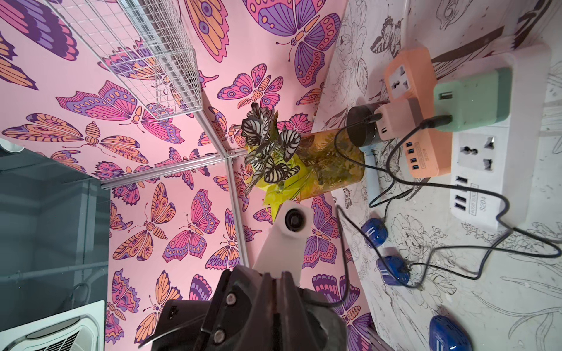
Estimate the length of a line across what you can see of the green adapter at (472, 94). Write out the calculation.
True size: about 4.0 cm
Endpoints: (469, 75), (479, 126)
Apparent size = sqrt((479 - 469)^2 + (126 - 75)^2) = 52 px
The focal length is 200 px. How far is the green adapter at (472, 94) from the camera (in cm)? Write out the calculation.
Distance = focal length * true size / apparent size = 200 * 4.0 / 52 = 15.4 cm
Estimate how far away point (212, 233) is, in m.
0.830
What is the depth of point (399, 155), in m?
0.349
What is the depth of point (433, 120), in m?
0.167
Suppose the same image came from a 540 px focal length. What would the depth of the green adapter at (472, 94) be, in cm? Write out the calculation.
Distance = focal length * true size / apparent size = 540 * 4.0 / 52 = 41.5 cm
